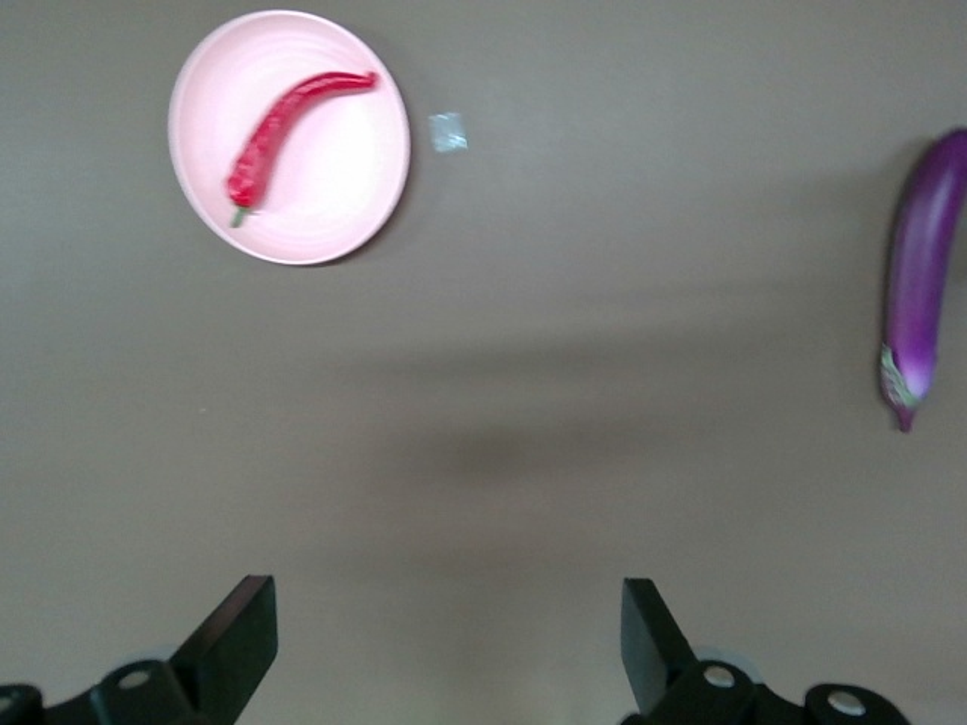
- forward reach from the gripper tips to the pink plate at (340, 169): 35.7 cm
- the pink plate side-to-side offset from the fingertips: left: 11.7 cm
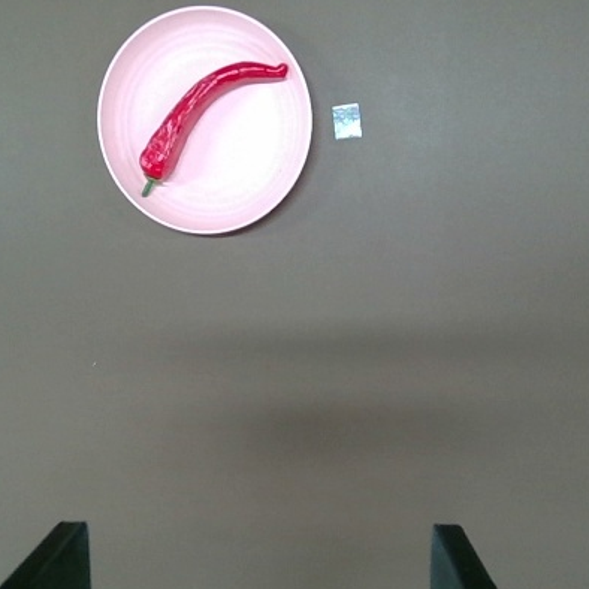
- forward reach from the gripper tips to the chili: 38.1 cm
- the pink plate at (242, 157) side-to-side offset from the fingertips: left: 4.3 cm
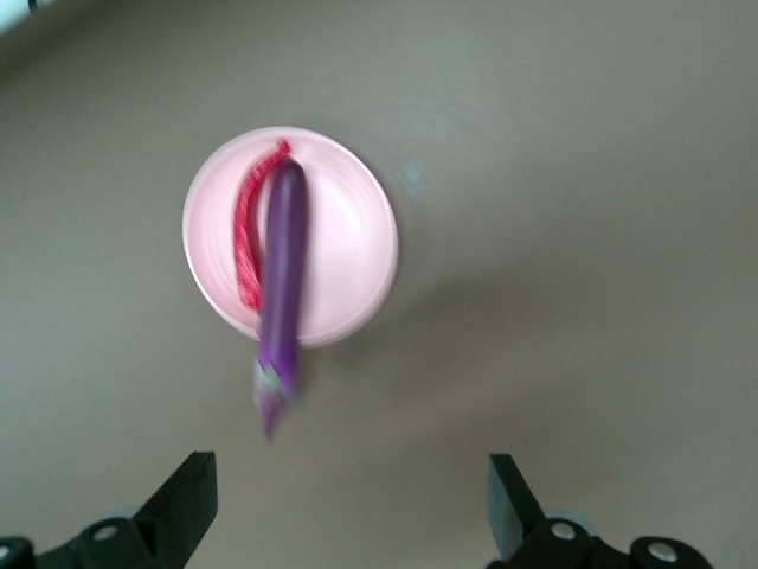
- forward reach from the gripper tips to the eggplant at (282, 267): 25.7 cm
- the eggplant at (282, 267) side-to-side offset from the fingertips: left: 8.1 cm
